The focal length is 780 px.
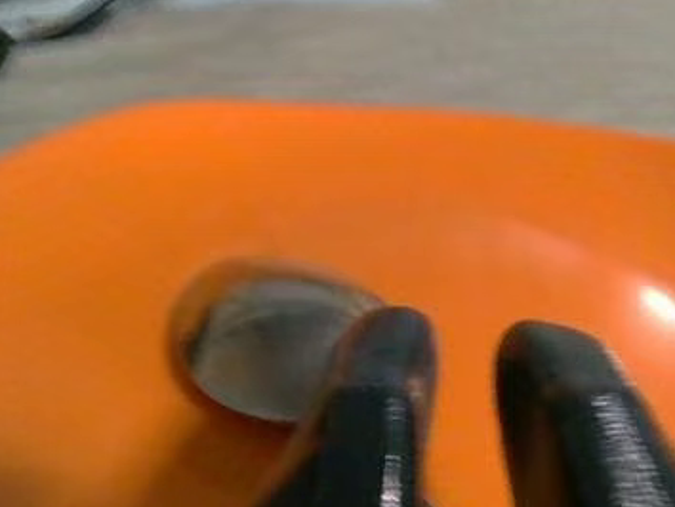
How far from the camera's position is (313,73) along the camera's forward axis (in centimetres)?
29.6

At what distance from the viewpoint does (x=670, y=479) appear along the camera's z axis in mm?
62

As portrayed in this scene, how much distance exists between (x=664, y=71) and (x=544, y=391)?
0.24 m

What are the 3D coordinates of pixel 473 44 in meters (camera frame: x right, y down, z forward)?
(0.056, -0.084, 0.312)

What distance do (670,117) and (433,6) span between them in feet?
0.48

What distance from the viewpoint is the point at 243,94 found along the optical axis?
285mm

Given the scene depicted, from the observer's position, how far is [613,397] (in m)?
0.07

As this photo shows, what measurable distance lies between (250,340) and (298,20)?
22.2 cm

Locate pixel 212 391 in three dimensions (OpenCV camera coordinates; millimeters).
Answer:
(-24, 28, 154)

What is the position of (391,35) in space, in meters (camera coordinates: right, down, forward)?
(0.024, -0.092, 0.328)

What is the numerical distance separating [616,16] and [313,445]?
1.046ft

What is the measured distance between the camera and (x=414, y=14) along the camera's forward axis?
1.144ft

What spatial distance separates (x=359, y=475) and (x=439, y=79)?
23.7 centimetres

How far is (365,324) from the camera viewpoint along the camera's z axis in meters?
0.10

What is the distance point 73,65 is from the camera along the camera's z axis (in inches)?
12.55

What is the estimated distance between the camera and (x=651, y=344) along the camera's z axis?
0.502 ft

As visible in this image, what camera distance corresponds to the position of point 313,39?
0.33 metres

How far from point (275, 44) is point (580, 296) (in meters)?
0.20
